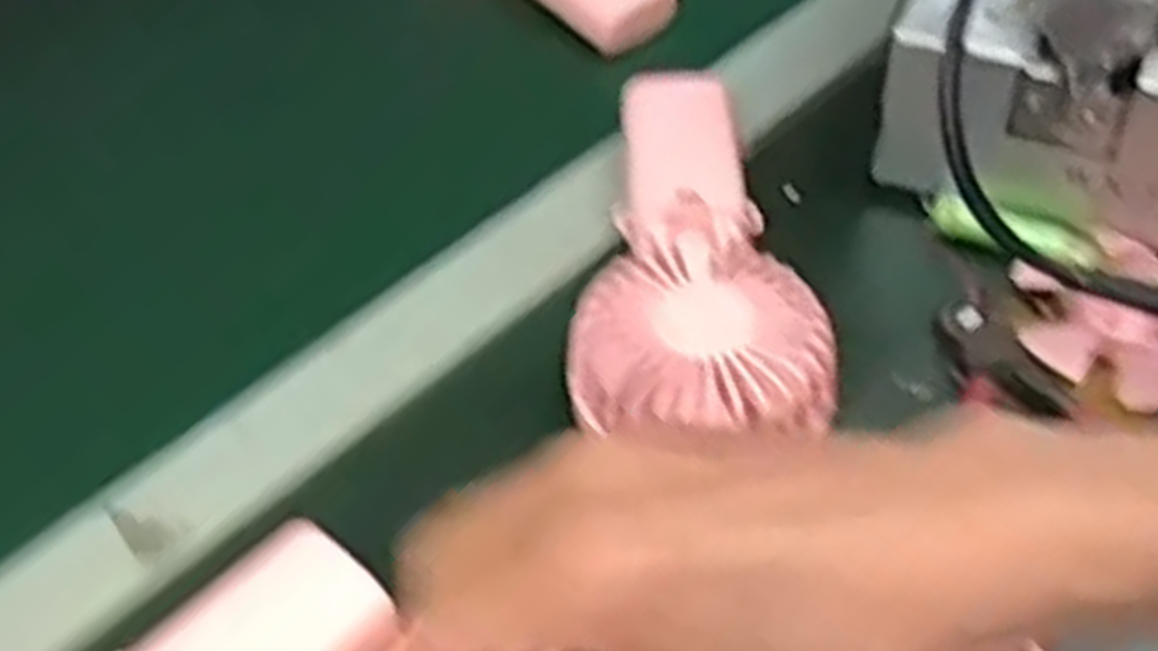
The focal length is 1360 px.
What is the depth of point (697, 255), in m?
0.480
